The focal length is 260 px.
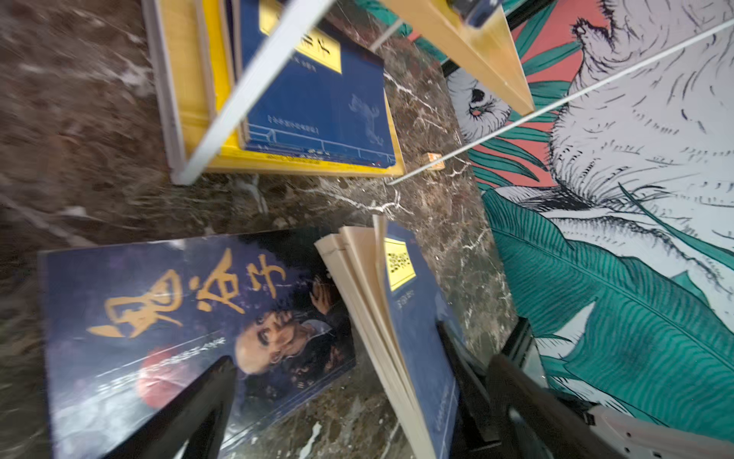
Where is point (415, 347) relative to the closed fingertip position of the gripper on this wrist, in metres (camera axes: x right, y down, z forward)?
(0.037, 0.024, 0.071)

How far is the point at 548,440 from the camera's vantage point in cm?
6.6

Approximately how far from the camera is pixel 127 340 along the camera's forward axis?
0.155 meters

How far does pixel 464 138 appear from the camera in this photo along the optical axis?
791 mm

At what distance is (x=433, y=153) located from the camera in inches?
21.02

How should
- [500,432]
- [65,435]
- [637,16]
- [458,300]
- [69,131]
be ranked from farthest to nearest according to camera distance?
[637,16] → [458,300] → [69,131] → [65,435] → [500,432]

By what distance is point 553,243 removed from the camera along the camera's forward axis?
0.670m

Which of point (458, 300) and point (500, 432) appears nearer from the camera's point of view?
point (500, 432)

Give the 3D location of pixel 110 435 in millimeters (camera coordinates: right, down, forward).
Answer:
(-140, 113, 145)

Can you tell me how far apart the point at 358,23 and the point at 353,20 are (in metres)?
0.012

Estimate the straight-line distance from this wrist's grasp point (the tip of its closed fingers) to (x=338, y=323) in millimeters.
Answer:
182

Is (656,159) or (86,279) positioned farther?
(656,159)

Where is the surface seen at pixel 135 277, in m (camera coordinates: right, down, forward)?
(-0.139, 0.032, 0.160)

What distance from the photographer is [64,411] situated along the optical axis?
5.26 inches

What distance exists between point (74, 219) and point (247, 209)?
113 millimetres

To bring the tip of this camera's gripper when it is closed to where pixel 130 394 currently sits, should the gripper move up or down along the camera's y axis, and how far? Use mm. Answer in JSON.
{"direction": "down", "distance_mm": 46}

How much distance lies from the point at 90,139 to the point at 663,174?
35.06 inches

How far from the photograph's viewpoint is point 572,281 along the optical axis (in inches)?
25.67

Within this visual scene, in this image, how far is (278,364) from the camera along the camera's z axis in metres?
0.220

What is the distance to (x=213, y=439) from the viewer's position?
8.1cm

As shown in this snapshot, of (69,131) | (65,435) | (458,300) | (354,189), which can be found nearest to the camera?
(65,435)

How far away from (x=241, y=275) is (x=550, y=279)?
0.776 m

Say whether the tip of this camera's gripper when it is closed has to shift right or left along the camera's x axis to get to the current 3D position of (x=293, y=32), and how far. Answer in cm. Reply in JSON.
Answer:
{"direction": "left", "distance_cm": 2.5}

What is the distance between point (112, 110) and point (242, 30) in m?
0.114

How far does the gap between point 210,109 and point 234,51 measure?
0.047m

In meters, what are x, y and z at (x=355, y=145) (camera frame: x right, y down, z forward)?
(-0.004, -0.076, 0.276)

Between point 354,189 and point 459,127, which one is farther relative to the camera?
point 459,127
